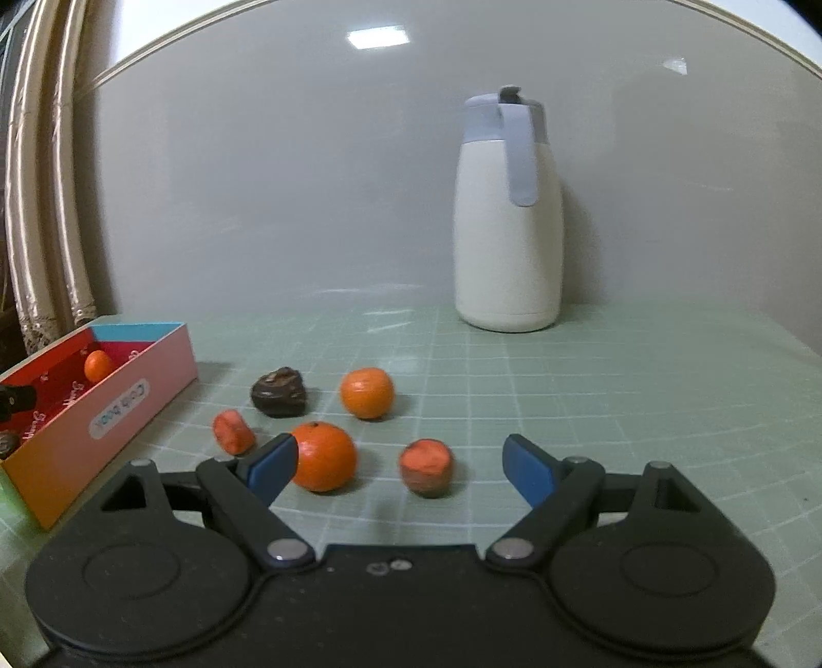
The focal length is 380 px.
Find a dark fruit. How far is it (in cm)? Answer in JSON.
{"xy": [279, 391], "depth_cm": 27.4}
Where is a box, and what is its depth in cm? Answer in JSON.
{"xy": [98, 401], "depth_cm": 21.0}
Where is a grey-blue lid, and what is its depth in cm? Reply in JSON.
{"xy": [482, 123], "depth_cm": 33.9}
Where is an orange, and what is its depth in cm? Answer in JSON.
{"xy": [325, 456], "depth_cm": 19.3}
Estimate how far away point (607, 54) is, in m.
0.36
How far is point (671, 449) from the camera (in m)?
0.20
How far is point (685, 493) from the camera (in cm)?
6.6
